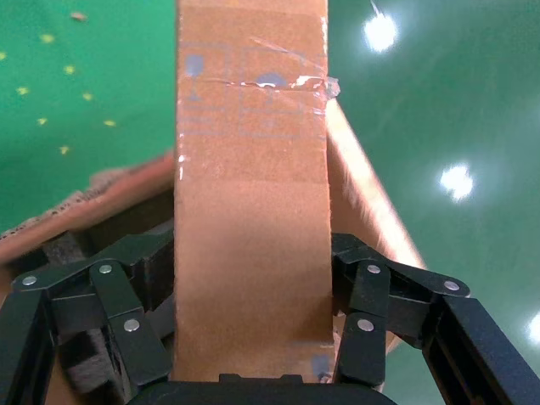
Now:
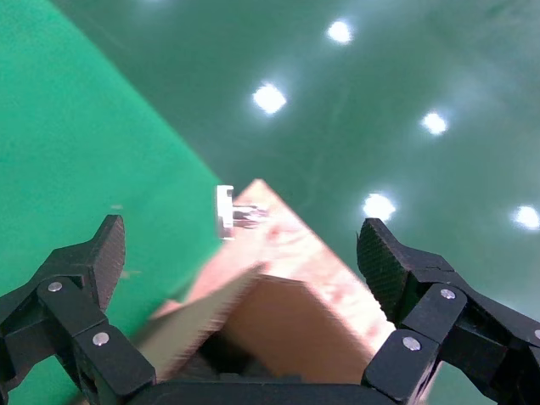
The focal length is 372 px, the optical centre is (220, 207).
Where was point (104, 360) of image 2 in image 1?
on the gripper
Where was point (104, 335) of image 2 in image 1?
on the gripper
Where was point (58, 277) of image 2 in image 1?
on the gripper
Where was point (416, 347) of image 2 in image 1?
on the gripper
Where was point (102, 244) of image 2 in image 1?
on the gripper
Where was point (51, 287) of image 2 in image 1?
on the gripper
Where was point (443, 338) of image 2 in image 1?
on the gripper
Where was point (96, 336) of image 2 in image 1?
on the gripper
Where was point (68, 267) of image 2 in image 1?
on the gripper
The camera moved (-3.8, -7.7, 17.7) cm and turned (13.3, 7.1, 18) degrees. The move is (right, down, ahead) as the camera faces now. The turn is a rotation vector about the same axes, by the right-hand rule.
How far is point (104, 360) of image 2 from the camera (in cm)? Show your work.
Match in image 1: it moves with the camera, so can't triangulate
Estimated depth ≈ 7.6 cm
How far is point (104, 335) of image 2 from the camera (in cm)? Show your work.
Match in image 1: it moves with the camera, so can't triangulate
Estimated depth ≈ 8.2 cm
